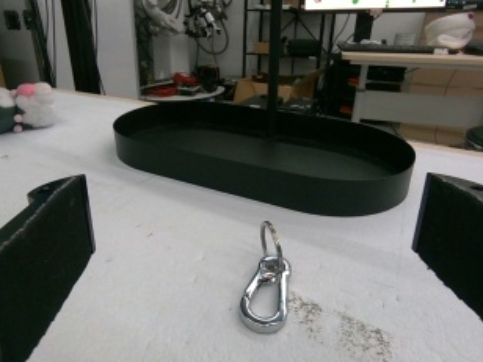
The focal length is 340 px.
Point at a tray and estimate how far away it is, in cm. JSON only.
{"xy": [319, 185], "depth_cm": 24.0}
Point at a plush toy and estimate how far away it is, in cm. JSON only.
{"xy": [0, 110], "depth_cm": 40.2}
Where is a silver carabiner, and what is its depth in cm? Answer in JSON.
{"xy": [273, 273], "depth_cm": 19.1}
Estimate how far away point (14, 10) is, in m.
2.03
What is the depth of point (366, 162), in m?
0.34
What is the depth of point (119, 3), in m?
2.46
